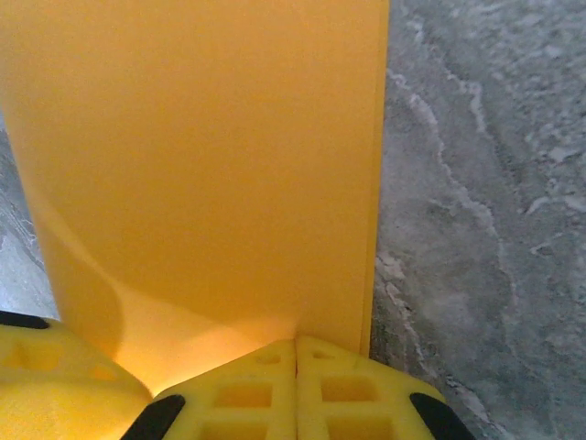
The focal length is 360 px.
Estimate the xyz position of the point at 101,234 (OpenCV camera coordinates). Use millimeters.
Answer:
(-59, 4, 109)

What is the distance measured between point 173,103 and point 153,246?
0.136 feet

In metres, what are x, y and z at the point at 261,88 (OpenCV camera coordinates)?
(-0.007, -0.027, 0.074)

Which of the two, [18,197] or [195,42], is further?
[18,197]

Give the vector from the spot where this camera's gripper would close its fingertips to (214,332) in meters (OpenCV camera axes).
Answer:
(-0.024, -0.004, 0.008)

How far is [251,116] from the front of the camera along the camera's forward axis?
0.252ft

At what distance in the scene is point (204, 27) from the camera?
7.4cm

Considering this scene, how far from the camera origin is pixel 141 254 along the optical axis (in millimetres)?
105

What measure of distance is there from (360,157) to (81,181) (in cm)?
8.3

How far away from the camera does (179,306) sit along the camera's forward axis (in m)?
0.104

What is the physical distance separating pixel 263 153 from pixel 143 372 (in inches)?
3.51

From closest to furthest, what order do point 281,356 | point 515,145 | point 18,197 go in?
point 515,145
point 281,356
point 18,197

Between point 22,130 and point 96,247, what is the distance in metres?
0.042

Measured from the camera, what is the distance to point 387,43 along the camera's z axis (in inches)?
2.45

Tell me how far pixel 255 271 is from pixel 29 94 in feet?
0.273

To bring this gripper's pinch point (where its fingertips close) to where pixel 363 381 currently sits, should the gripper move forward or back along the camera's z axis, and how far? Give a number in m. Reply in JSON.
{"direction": "back", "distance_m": 0.023}

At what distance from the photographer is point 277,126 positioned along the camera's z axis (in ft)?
0.247

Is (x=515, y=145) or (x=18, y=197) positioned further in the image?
(x=18, y=197)

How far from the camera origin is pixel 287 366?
0.244ft

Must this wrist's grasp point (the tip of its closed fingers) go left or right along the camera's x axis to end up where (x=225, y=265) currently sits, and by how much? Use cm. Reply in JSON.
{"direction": "left", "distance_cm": 1.9}

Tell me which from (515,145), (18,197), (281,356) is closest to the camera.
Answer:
(515,145)

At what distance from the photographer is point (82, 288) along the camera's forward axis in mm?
122

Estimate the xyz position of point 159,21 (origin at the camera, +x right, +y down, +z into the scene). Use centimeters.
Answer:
(-2.9, -4.4, 7.8)

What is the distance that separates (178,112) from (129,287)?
0.059 meters

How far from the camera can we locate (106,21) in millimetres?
83

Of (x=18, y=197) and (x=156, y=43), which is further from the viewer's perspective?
(x=18, y=197)

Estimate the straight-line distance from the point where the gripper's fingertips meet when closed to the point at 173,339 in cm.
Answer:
4.1
